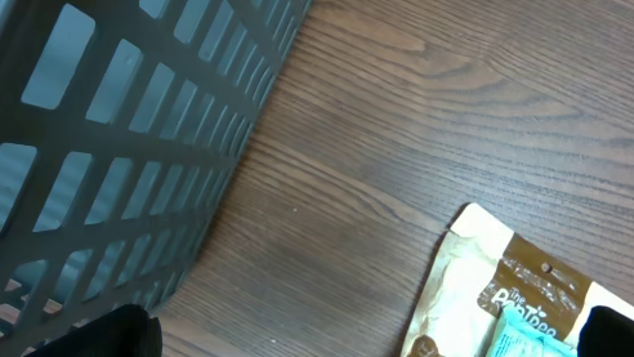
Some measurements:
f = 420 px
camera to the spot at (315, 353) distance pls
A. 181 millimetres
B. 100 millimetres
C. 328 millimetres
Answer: C. 328 millimetres
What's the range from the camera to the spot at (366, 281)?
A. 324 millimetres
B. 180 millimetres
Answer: A. 324 millimetres
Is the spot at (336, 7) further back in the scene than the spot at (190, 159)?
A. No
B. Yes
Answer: B. Yes
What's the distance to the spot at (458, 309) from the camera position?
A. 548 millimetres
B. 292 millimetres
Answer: B. 292 millimetres
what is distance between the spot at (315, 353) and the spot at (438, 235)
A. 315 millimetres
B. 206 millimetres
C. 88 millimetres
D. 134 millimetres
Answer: D. 134 millimetres
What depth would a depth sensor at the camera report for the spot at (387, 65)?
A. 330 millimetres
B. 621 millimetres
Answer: A. 330 millimetres
